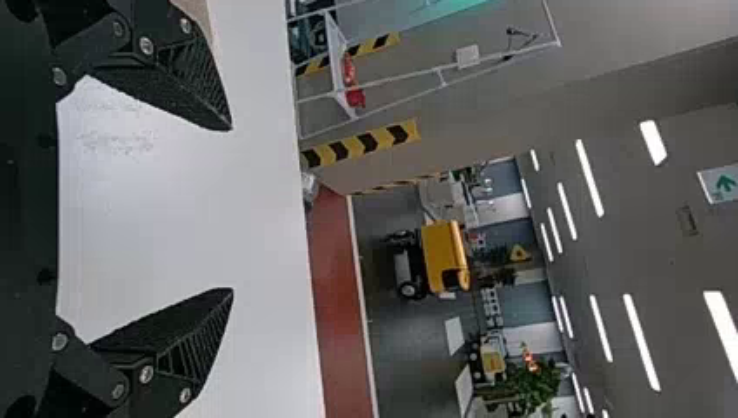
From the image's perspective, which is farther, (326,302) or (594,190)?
(594,190)

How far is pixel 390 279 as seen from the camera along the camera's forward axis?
3.979m

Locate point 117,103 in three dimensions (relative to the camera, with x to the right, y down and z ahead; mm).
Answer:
(-225, -91, 327)

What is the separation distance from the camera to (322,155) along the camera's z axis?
2.372m

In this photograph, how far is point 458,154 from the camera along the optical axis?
2.577 meters

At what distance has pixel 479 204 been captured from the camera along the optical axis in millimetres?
12343

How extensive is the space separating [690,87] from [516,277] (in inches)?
443.22

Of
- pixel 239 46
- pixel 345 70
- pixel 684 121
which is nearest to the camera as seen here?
pixel 239 46

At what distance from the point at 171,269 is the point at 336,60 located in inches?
76.13

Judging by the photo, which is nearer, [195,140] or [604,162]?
[195,140]

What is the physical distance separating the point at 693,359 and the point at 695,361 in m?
0.024

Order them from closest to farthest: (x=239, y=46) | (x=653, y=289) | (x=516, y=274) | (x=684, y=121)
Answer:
(x=239, y=46), (x=684, y=121), (x=653, y=289), (x=516, y=274)

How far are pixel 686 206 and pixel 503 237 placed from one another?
9075 millimetres

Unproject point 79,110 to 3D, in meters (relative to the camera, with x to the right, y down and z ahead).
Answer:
(-0.232, -0.076, 0.294)

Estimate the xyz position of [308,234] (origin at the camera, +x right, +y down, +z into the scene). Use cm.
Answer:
(-43.5, 17.8, 251.1)

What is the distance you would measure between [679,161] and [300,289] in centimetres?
384.8

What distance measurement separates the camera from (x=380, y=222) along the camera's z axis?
4.131 meters

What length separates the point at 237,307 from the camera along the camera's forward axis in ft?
1.351

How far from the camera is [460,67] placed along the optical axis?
2092 millimetres

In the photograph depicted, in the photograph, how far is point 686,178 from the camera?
10.413 feet

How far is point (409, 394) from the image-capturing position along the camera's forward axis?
3.735 metres

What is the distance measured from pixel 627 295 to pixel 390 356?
12.941ft

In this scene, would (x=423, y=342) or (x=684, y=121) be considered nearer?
(x=684, y=121)
